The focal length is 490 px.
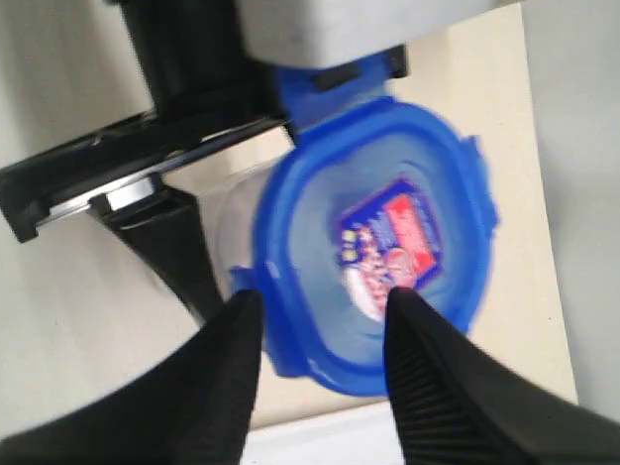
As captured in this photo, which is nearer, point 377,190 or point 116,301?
point 377,190

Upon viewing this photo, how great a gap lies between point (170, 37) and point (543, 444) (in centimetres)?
13.1

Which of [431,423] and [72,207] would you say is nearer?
[431,423]

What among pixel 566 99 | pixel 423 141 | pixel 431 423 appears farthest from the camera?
pixel 566 99

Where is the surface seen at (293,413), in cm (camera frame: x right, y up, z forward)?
(-1.1, -12.3, 34.1)

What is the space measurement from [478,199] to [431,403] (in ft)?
0.36

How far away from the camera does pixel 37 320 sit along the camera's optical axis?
249 millimetres

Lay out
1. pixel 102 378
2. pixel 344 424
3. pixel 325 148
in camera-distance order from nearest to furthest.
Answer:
pixel 325 148 → pixel 102 378 → pixel 344 424

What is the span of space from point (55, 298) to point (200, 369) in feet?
0.68

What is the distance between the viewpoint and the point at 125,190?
15.1cm

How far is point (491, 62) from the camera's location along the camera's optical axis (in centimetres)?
48.9

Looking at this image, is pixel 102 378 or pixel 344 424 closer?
pixel 102 378

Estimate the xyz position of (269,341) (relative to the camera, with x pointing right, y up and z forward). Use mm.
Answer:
(-11, -31, 142)

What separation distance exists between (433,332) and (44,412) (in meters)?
0.23

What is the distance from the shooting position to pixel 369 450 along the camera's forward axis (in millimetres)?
380

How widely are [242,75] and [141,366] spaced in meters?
0.20

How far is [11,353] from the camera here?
24.2 cm

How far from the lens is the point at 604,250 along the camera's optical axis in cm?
50.7

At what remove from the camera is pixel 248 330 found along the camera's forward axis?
100 millimetres

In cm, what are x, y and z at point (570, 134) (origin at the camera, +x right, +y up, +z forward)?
(26.6, 10.0, 49.8)

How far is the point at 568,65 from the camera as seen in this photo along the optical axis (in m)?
0.48

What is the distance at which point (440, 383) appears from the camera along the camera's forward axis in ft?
0.26

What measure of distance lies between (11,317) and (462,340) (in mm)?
231
